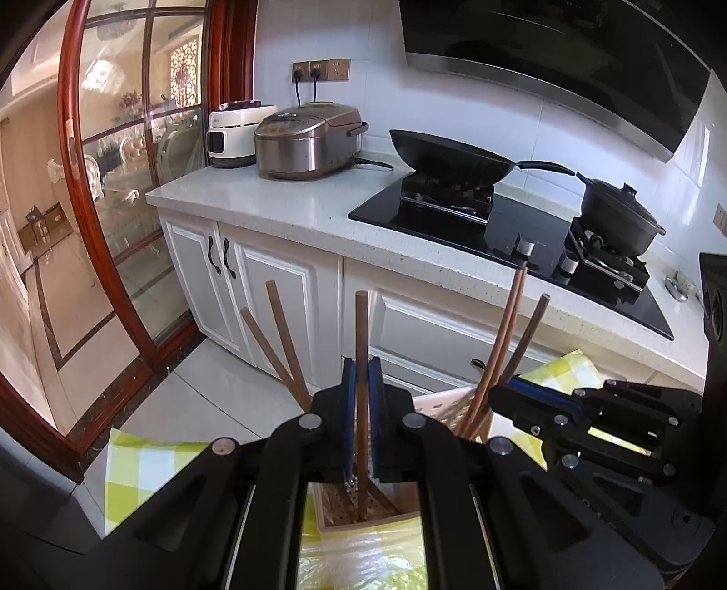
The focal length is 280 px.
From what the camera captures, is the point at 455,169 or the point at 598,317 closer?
the point at 598,317

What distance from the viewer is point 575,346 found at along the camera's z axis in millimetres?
407

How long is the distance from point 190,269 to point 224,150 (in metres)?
0.442

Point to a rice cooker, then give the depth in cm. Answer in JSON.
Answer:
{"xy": [309, 141], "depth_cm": 63.9}

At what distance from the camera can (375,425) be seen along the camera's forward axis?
80 mm

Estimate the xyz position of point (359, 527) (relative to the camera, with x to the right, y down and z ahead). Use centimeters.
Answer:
(-0.3, 23.6, 21.9)

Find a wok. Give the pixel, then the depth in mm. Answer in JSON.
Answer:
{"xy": [450, 154], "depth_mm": 479}

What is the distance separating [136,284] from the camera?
3.038 ft

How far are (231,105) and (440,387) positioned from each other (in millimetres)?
1132

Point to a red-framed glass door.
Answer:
(82,190)

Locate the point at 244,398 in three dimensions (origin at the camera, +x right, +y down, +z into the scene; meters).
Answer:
(-0.490, 0.415, 1.041)

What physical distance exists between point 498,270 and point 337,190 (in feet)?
1.426

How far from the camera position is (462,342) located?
0.532m

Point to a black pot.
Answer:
[618,213]

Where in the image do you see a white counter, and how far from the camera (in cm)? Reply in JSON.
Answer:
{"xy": [282, 204], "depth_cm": 58.2}

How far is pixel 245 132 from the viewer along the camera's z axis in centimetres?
77.5

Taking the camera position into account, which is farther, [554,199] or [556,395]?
[554,199]

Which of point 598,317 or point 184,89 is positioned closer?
point 598,317

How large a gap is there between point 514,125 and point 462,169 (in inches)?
17.02

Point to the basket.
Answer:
(364,518)

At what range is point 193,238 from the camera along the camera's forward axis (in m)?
0.737

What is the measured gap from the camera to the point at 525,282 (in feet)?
1.355

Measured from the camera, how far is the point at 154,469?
0.223 meters
